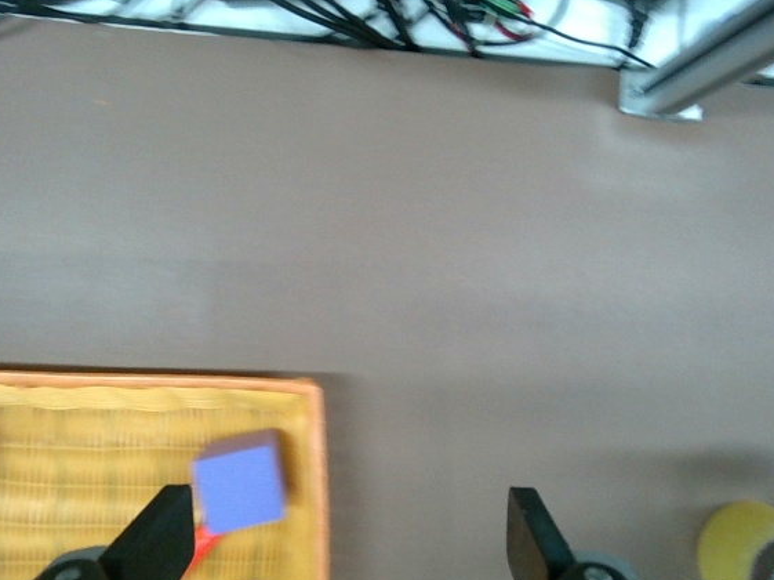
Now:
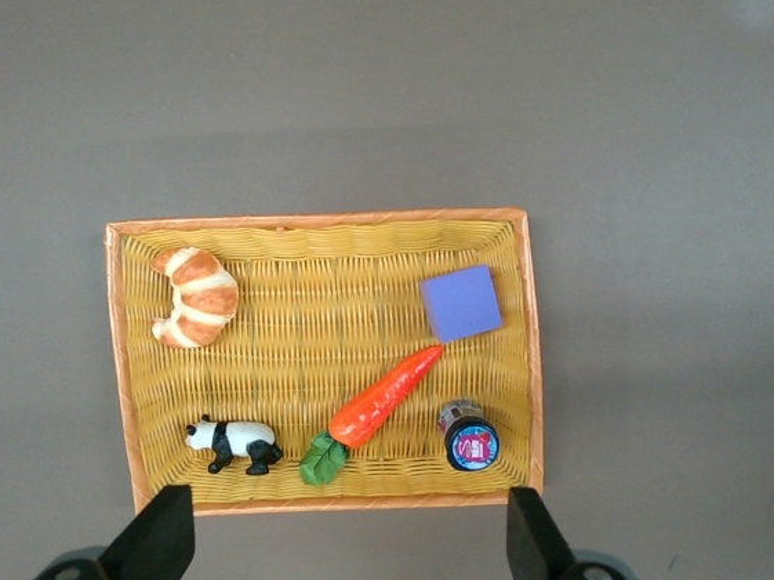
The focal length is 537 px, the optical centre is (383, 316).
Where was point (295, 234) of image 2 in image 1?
[44, 390]
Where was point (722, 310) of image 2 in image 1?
[559, 486]
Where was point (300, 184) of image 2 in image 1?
[75, 318]
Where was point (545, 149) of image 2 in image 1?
[369, 297]
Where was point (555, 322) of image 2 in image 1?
[370, 493]
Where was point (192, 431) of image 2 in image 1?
out of view
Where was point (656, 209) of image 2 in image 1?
[491, 371]
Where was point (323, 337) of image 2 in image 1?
[92, 501]
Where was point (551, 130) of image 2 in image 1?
[376, 276]
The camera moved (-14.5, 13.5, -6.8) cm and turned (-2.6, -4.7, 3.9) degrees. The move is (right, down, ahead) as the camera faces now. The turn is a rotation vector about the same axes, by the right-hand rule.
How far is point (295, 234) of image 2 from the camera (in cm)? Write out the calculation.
In image 1: (44, 390)
Lens distortion: small
With the camera's turn undone = (44, 390) rotated by (2.6, 4.7, -3.9) degrees = (109, 383)
Shift in x = 109 - 295 = -186 px
Pixels from centre = 109 - 383 = -274 px
Depth = (focal length × move right - pixels from centre × move ahead) / shift = (537 × (-14.5) - (-274) × (-6.8)) / (-186) = (-7786.5 - 1863.2) / (-186) = -9649.7 / (-186) = 51.9 cm
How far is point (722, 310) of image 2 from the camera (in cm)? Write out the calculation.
In image 1: (559, 486)
Lens distortion: small
With the camera's turn undone = (559, 486) rotated by (2.6, 4.7, -3.9) degrees = (617, 450)
Shift in y = 450 - 310 = 140 px
Pixels from centre = 450 - 316 = 134 px
Depth = (focal length × move down - pixels from centre × move ahead) / shift = (537 × 13.5 - 134 × (-6.8)) / 140 = (7249.5 - (-911.2)) / 140 = 8160.7 / 140 = 58.3 cm
